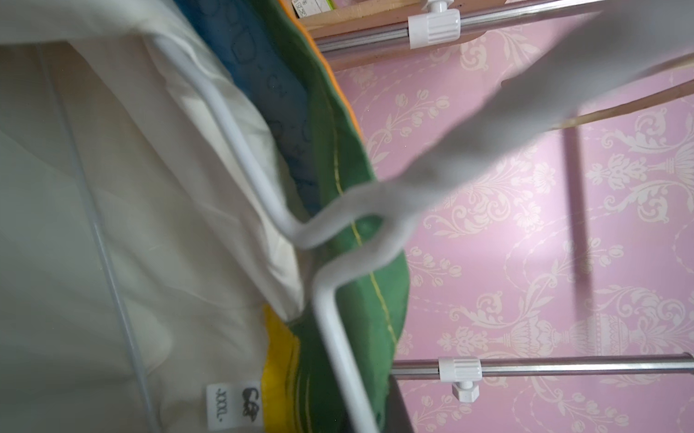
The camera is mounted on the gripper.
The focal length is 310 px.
**the depth at the spot at (258, 6)?
1. 5 centimetres
2. 18 centimetres
3. 9 centimetres
4. 35 centimetres**
3.

**For this image, determine the depth of the spot at (506, 294).
1. 56 centimetres
2. 103 centimetres**
1.

**Give me the range from the camera to the spot at (471, 295).
1. 122 centimetres
2. 257 centimetres
3. 58 centimetres**
3.

**Compute the depth of the spot at (654, 184) in camera coordinates.
1. 49 centimetres
2. 30 centimetres**
1.

